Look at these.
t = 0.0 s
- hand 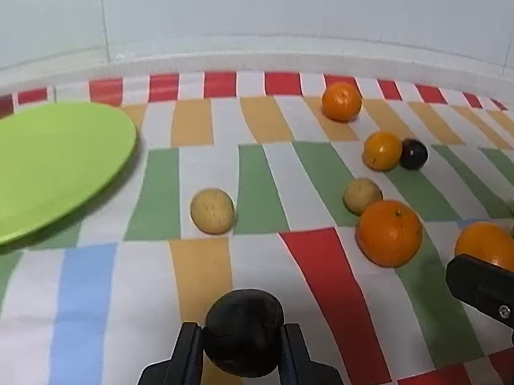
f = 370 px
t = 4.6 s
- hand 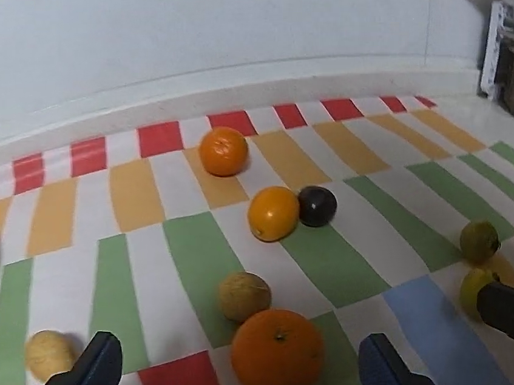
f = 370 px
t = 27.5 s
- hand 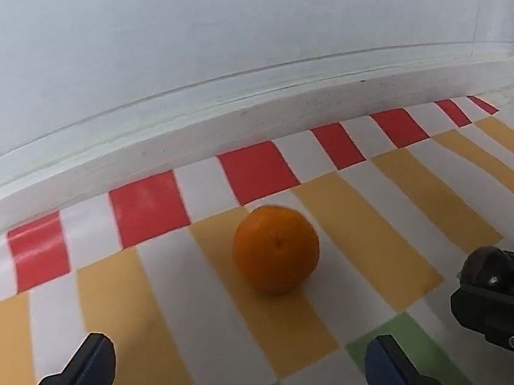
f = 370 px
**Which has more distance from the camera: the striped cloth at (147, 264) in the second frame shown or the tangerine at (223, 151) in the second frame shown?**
The tangerine

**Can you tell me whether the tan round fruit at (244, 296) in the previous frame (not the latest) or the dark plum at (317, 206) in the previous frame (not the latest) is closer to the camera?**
The tan round fruit

